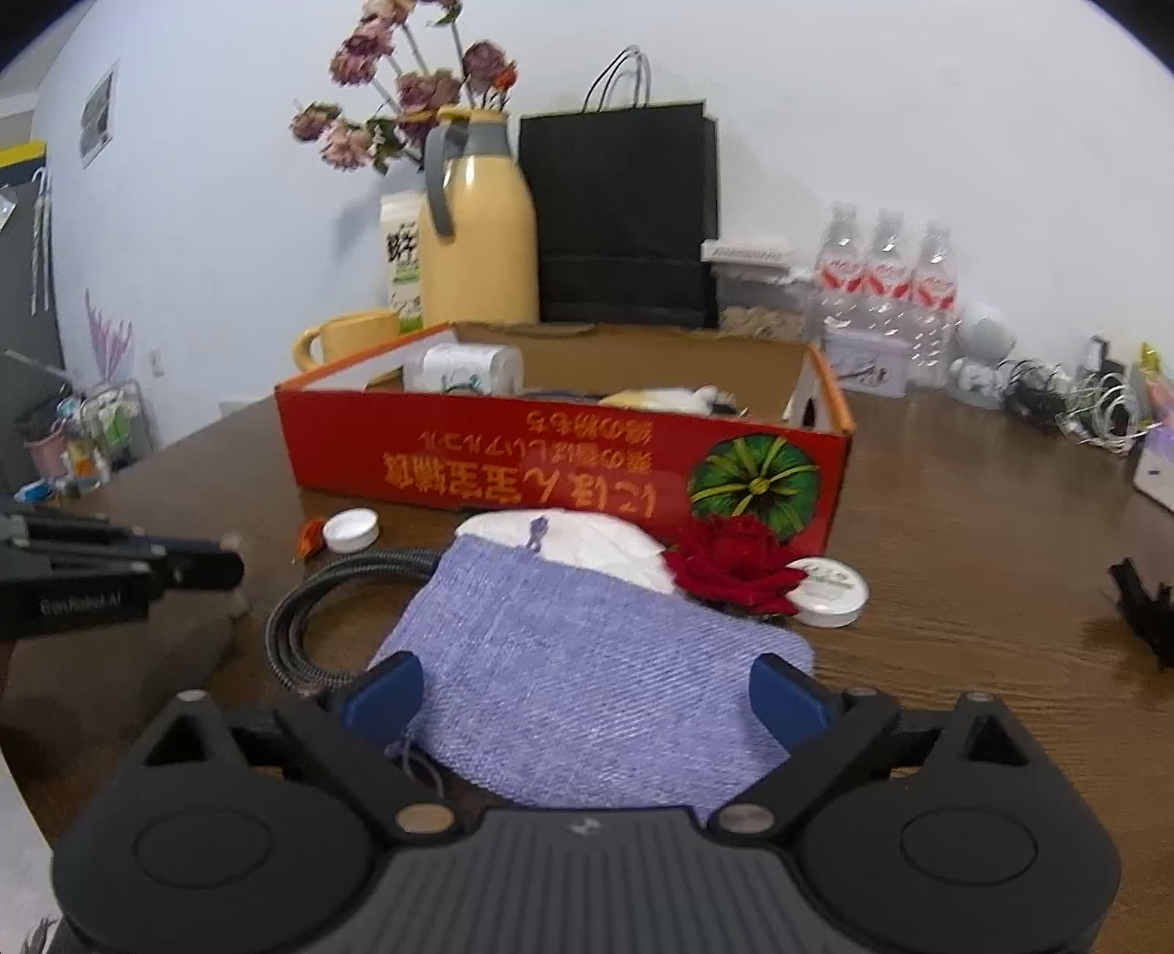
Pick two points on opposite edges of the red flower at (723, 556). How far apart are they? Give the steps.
True size ~ 5.5 cm
Edges: (678, 543), (803, 579)
Size in the image = sqrt((803 - 678)**2 + (579 - 543)**2) = 130 px
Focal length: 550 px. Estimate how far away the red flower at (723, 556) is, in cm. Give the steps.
Distance = focal length * true size / size in the image = 550 * 5.5 / 130 = 23.3 cm
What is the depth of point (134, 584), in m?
0.124
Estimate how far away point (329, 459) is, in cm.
30.6
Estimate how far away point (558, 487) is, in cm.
26.5
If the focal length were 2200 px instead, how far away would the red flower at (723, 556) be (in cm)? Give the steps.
Distance = focal length * true size / size in the image = 2200 * 5.5 / 130 = 93.1 cm
